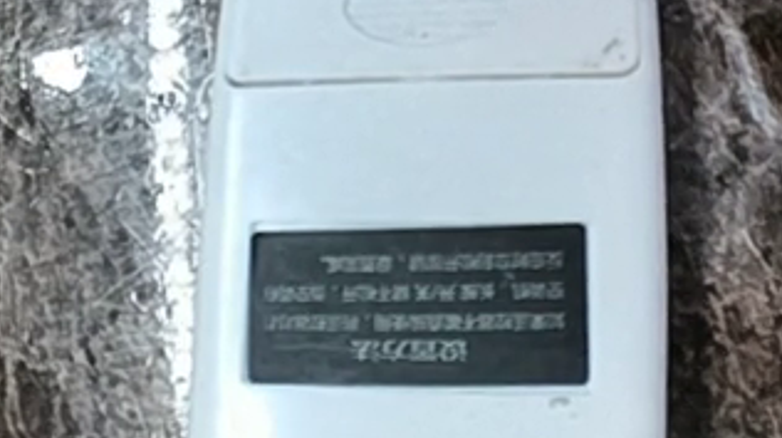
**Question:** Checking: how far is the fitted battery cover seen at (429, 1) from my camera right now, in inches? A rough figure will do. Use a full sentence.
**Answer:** Looking through the camera, the fitted battery cover seen at (429, 1) is about 4 inches away.

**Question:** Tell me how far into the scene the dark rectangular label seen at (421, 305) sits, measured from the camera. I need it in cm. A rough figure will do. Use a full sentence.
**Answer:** The dark rectangular label seen at (421, 305) has a depth from the camera of 9 centimeters.

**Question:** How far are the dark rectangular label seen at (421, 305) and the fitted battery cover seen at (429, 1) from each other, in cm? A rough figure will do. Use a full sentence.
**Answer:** distance from the dark rectangular label seen at (421, 305) to the fitted battery cover seen at (429, 1) is roughly 3 centimeters

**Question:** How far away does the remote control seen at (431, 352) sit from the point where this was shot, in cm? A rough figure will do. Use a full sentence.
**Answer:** The camera is separated from the remote control seen at (431, 352) by 9 centimeters.

